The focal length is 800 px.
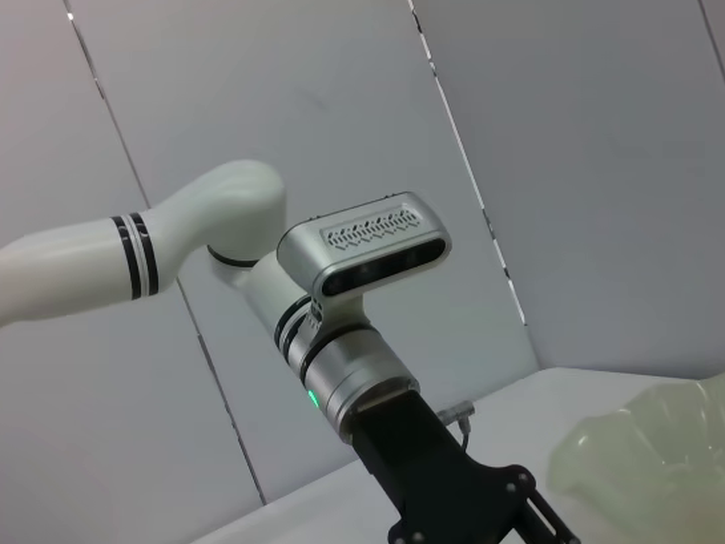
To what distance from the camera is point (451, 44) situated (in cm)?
103.0

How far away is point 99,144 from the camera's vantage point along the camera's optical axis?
90.7 cm

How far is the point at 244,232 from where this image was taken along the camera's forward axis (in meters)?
0.58

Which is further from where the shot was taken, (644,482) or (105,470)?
(105,470)

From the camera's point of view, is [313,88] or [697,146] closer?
[697,146]

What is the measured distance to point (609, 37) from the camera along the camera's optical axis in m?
0.80

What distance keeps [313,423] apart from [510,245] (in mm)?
347

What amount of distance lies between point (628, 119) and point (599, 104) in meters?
0.04

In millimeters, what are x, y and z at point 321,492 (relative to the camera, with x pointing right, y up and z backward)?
(-46, -249, -911)

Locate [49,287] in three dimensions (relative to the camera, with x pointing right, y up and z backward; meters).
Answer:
(-0.196, -0.010, -0.512)

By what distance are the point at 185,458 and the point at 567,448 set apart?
48.3 centimetres

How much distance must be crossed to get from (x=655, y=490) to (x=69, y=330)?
61.8 cm

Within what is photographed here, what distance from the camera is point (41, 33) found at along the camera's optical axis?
0.89 metres

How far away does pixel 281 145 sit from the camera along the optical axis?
3.239 ft

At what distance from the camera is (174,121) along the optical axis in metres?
0.94

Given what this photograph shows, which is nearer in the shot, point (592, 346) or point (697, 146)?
point (697, 146)

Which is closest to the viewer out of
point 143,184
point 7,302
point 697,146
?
point 7,302

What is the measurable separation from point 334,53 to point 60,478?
59.2 centimetres

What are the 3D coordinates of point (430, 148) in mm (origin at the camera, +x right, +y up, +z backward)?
(90, 164, -1065)

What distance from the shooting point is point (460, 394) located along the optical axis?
3.469ft

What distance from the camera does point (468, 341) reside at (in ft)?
3.50

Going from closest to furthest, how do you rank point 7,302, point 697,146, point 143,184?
point 7,302, point 697,146, point 143,184

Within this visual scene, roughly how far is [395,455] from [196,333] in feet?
1.73
